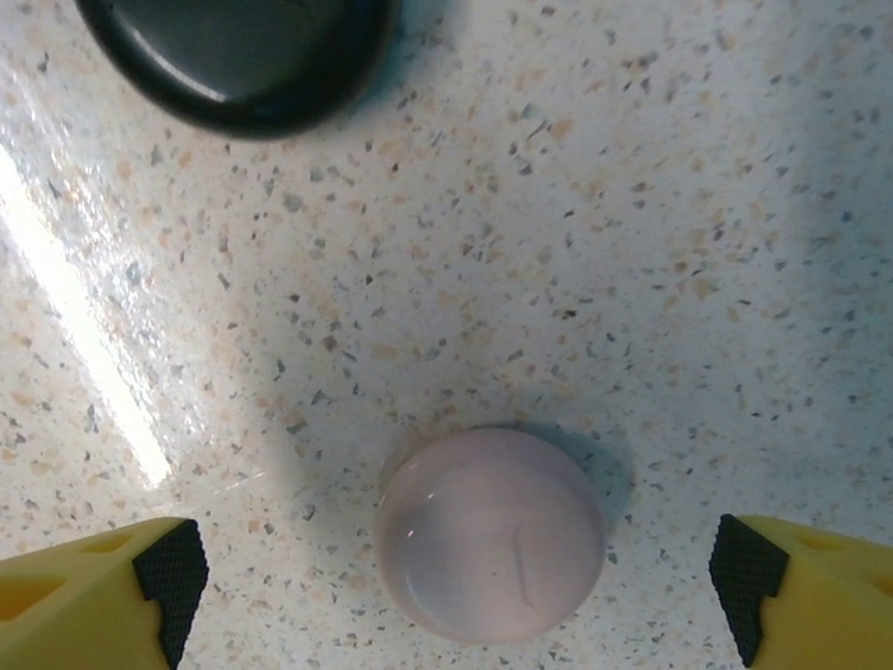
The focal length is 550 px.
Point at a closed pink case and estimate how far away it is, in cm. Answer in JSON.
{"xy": [491, 535], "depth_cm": 11.0}
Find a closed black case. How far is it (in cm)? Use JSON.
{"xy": [237, 56], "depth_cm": 8.1}
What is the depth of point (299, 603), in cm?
13.4
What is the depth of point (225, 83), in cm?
8.3
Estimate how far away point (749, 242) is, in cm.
11.2
